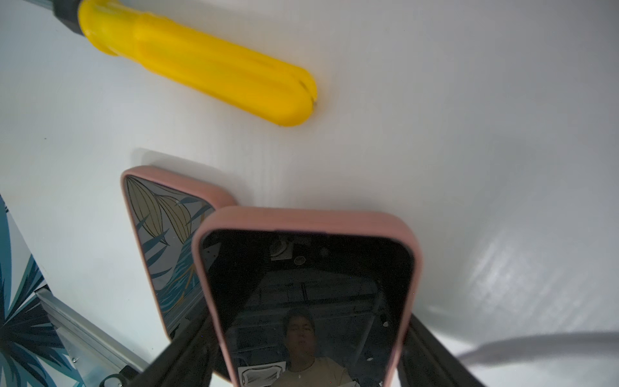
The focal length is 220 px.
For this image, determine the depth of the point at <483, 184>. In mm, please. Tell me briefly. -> The z-distance from the camera to the point at <483, 184> is 66 mm.
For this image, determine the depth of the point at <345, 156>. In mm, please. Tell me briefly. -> The z-distance from the camera to the point at <345, 156> is 78 mm.
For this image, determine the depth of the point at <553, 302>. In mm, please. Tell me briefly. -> The z-distance from the camera to the point at <553, 302> is 70 mm.
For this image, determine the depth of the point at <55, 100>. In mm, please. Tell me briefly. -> The z-distance from the camera to the point at <55, 100> is 134 mm.
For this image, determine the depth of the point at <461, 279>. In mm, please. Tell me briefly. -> The z-distance from the camera to the point at <461, 279> is 79 mm.
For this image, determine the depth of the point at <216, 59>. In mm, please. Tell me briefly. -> The z-distance from the camera to the point at <216, 59> is 67 mm.
